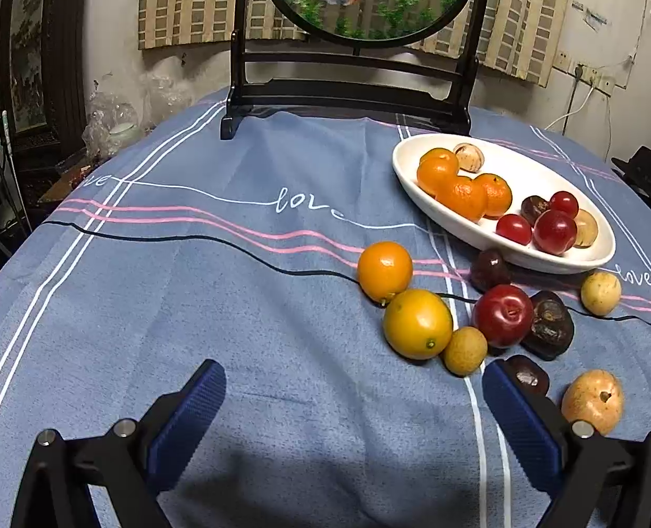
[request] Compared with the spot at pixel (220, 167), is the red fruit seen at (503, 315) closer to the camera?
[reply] yes
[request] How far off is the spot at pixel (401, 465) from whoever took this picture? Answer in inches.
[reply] about 4.9 inches
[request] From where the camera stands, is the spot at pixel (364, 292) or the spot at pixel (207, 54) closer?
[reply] the spot at pixel (364, 292)
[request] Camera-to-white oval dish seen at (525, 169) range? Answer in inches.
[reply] about 13.7 inches
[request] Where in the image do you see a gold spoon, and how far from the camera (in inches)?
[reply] not in frame
